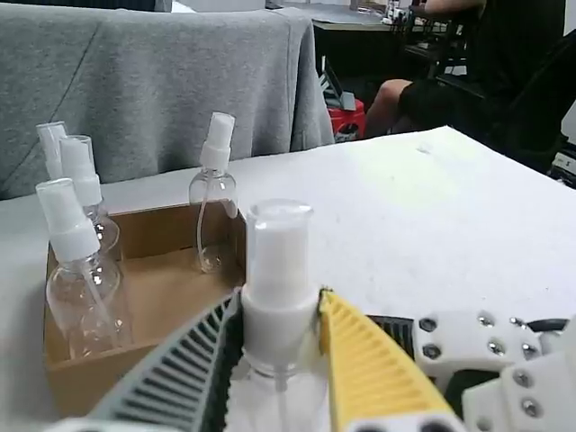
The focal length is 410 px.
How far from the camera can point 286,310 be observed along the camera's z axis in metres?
0.113

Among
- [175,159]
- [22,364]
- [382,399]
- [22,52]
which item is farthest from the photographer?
[175,159]

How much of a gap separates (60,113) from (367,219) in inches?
14.71

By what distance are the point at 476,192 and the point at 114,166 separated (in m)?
0.471

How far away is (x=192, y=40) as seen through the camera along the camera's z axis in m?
0.489

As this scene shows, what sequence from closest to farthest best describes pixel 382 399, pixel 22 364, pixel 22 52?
1. pixel 382 399
2. pixel 22 364
3. pixel 22 52

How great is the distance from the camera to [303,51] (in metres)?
0.549

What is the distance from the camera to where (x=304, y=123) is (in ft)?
1.973

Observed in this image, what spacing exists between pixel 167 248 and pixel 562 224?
452mm

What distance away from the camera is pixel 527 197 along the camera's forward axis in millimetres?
530

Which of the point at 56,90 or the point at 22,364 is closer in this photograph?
the point at 22,364

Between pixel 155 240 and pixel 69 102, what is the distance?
0.205 metres

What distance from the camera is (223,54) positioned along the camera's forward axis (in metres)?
0.517

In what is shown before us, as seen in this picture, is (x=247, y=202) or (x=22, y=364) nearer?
(x=22, y=364)

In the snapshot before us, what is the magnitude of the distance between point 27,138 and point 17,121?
0.023 metres

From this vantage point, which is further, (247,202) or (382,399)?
(247,202)

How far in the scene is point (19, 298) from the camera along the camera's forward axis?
33.9cm

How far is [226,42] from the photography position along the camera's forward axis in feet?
1.672

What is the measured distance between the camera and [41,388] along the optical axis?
0.910 ft

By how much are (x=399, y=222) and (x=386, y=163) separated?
0.464 feet

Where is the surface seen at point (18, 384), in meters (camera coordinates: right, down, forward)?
(-0.185, 0.113, 0.277)

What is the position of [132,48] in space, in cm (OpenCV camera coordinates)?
(-17.6, -19.3, 46.0)

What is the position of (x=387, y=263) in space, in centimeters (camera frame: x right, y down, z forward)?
(10.1, 4.5, 41.8)
